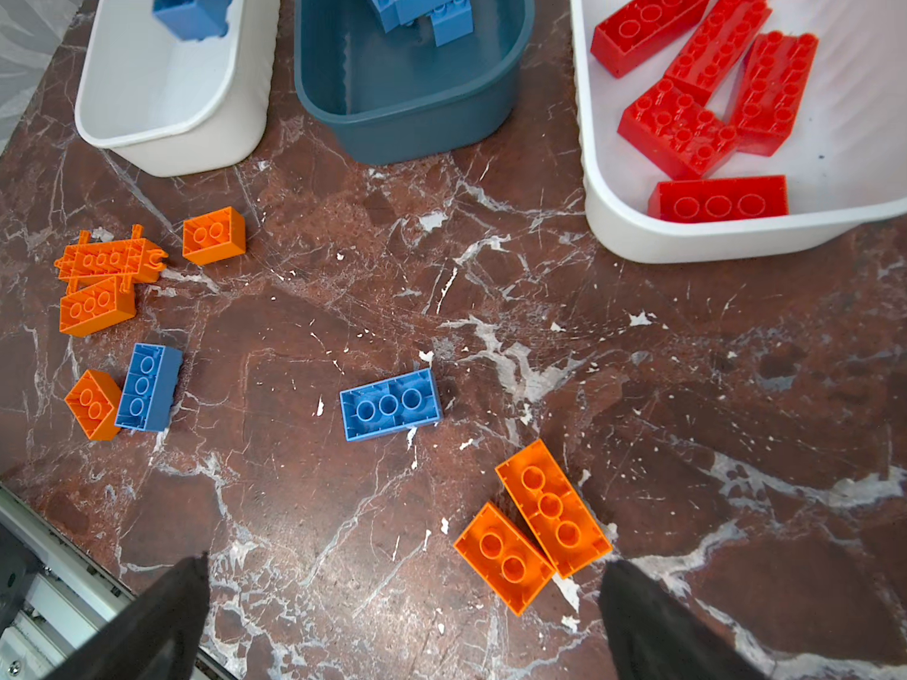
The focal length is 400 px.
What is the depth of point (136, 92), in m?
0.400
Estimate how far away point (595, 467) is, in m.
0.243
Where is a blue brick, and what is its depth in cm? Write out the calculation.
Position in the image: (387, 406)
Opposite edges: (343, 417), (437, 393)
Size in pixels = √((437 - 343)² + (417 - 393)²) = 97 px
Physical size ≈ 6.6 cm
Distance = focal length · physical size / size in pixels = 400 · 6.6 / 97 = 27.2 cm
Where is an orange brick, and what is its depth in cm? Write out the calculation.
Position in the image: (494, 547)
Opposite edges: (483, 578), (526, 538)
Size in pixels = √((526 - 483)² + (578 - 538)²) = 59 px
Physical size ≈ 3.2 cm
Distance = focal length · physical size / size in pixels = 400 · 3.2 / 59 = 21.7 cm
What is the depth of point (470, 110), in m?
0.267
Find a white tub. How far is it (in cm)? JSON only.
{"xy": [170, 105], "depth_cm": 41.3}
